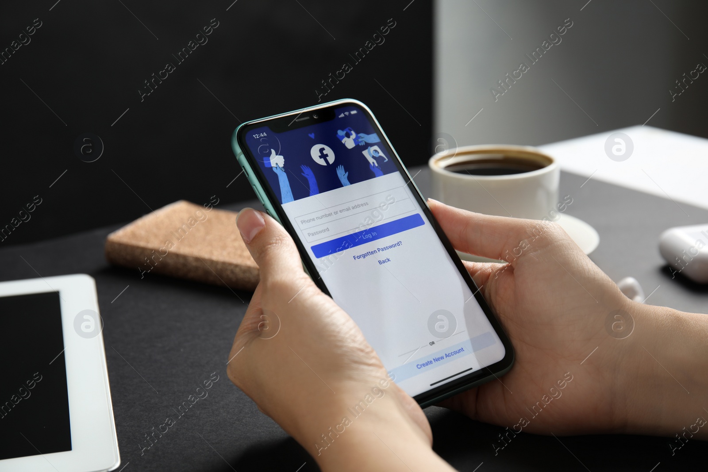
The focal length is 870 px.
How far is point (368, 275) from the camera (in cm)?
40.9
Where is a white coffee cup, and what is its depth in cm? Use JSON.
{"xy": [501, 187], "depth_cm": 49.7}
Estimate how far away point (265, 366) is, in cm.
37.7
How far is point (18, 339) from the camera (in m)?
0.439
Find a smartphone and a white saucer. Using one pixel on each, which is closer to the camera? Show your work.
Smartphone: at (374, 245), depth ≈ 41.8 cm
White saucer: at (572, 230), depth ≈ 53.2 cm
Depths: 41.8 < 53.2
Answer: smartphone
